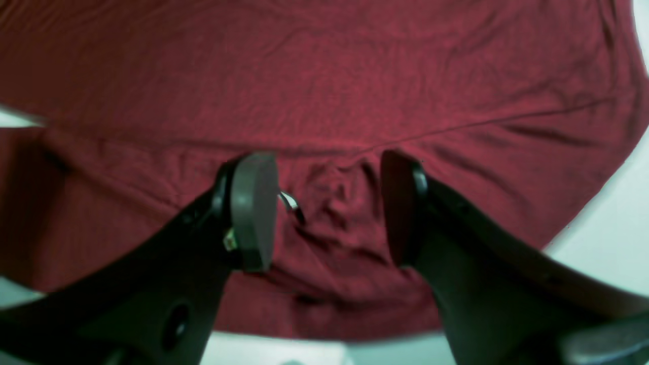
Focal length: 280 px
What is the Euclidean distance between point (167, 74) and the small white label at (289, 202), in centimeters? 15.7 cm.
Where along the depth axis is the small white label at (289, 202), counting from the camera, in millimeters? 219 mm.
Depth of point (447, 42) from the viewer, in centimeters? 24.7 cm.
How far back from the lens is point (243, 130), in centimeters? 23.3 cm.
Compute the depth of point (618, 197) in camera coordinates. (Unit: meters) 0.220 m.
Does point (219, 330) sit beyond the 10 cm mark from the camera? Yes.
